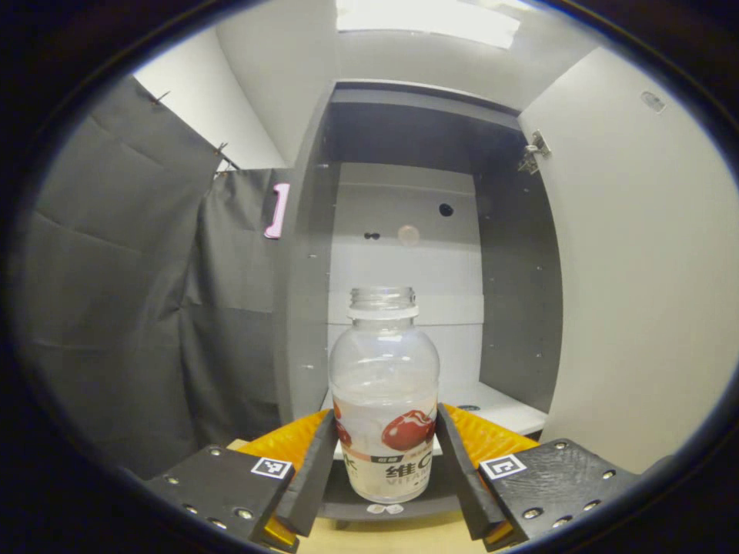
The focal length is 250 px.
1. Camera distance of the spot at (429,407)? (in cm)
~9.8 cm
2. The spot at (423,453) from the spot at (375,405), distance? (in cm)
~4.5 cm
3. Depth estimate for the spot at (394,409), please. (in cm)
~9.1 cm
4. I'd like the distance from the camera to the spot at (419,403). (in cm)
~9.4 cm
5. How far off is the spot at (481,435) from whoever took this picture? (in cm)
~8.1 cm
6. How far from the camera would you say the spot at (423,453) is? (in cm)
~9.1 cm
